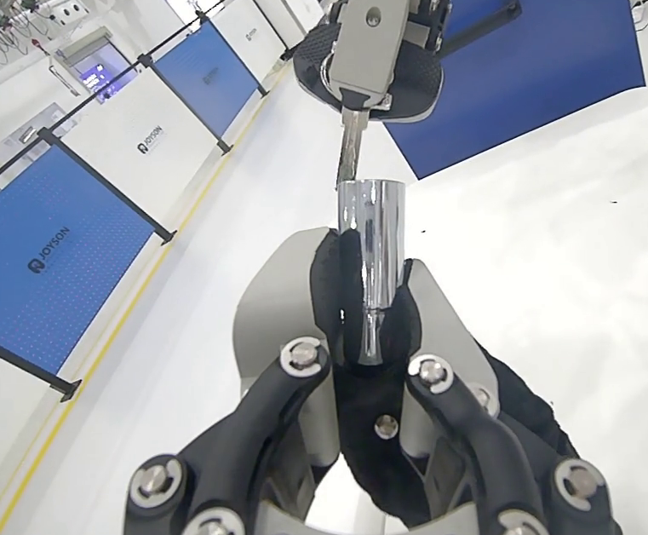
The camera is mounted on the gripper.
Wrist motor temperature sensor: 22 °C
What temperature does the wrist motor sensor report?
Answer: The wrist motor sensor reports a temperature of 22 °C.
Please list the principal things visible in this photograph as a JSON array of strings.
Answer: ["robotic gripper", "shiny metal cylinder", "thin metal blade", "black textured object", "blue and white barrier panels", "yellow floor line", "white floor"]
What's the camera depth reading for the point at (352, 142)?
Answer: About 16 cm
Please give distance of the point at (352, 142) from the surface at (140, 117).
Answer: About 418 cm
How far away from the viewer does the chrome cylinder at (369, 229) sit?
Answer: About 11 cm
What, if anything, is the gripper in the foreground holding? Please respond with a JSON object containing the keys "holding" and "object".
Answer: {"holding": true, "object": "shiny chrome cylinder"}
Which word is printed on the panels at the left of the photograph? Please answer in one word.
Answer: JOYSON
